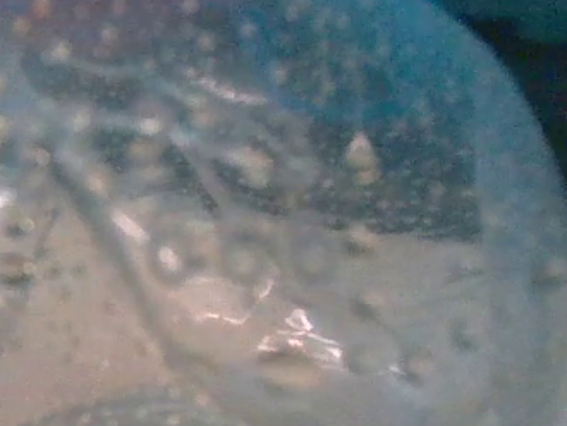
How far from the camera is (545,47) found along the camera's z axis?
1.556 feet

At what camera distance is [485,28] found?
0.474 m

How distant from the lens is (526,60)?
0.485 meters

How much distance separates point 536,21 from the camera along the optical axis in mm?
463
